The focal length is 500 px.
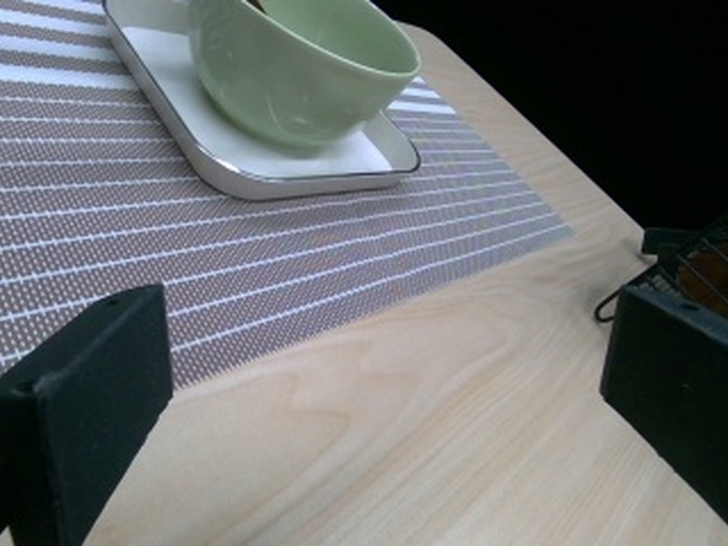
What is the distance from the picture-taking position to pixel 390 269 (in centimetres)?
24.6

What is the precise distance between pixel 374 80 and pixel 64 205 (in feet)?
0.445

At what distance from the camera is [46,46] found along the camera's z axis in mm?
224

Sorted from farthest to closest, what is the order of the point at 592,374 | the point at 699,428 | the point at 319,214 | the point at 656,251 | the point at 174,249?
the point at 656,251 > the point at 592,374 > the point at 319,214 > the point at 174,249 > the point at 699,428

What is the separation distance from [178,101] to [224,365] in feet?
0.490

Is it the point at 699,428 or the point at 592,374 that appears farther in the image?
the point at 592,374

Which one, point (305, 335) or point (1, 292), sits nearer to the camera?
point (1, 292)

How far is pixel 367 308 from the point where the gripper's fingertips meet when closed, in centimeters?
10.4

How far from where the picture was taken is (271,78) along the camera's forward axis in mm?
214

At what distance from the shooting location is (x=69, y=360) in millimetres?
62

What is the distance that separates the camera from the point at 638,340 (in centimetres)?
8.9

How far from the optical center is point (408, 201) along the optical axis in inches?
11.87

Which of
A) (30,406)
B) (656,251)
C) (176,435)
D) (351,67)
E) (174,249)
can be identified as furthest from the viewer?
(656,251)

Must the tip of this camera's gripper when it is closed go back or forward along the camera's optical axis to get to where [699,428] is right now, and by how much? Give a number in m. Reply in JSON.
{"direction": "back", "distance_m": 0.037}

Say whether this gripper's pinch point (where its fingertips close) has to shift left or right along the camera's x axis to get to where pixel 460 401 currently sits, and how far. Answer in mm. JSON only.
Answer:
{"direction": "right", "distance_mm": 36}

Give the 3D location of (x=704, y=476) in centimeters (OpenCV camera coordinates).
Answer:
(5.1, 3.1, 7.6)

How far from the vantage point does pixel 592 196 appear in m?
0.502

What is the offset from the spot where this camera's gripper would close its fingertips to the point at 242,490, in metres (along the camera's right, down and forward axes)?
(-0.040, 0.055, 0.026)

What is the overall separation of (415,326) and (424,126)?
0.732 ft

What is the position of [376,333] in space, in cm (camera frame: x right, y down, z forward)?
(0.5, 2.6, 21.1)

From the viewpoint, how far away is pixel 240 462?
14.4 cm

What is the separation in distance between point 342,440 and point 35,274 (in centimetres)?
11.2

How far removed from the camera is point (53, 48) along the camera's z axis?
0.225 m

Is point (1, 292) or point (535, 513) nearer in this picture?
point (1, 292)

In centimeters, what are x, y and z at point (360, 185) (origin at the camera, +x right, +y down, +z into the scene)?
(-0.2, -4.8, 27.1)

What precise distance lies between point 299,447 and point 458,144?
1.029ft

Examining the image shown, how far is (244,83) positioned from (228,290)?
10.0cm
